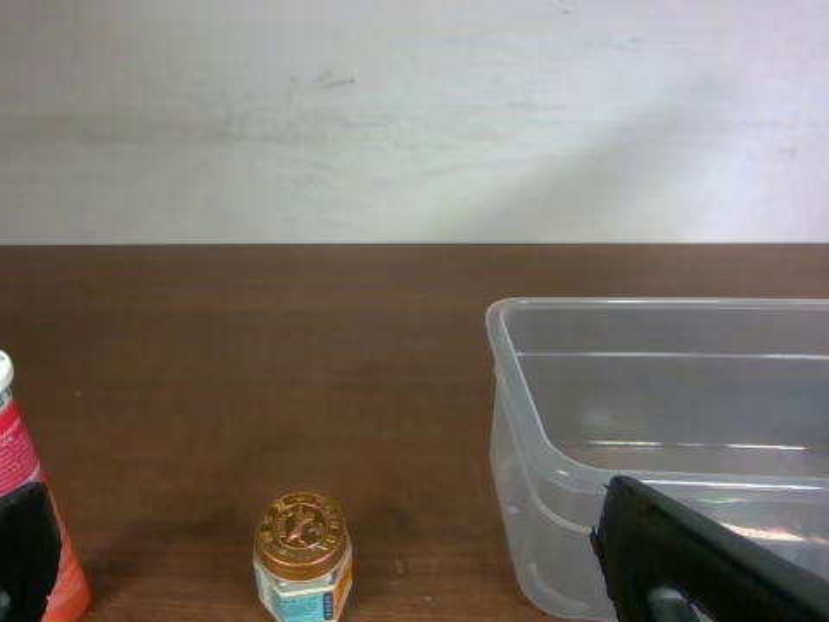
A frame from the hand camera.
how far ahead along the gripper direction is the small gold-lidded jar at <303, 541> 0.100 meters along the approach axis.
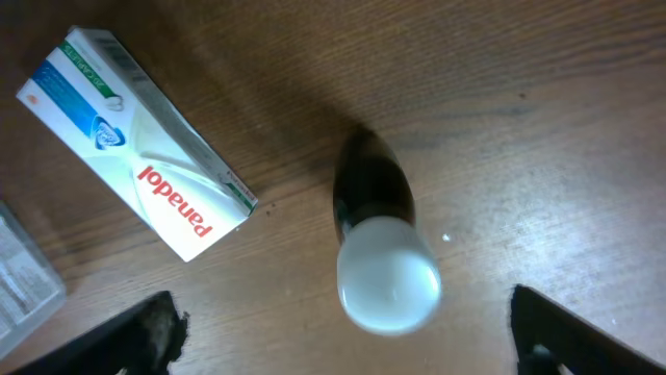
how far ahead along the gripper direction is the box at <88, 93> 0.096 meters along the approach axis.
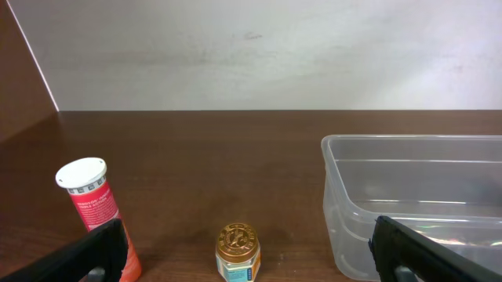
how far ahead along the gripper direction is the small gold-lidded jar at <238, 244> 0.101 meters along the approach axis.
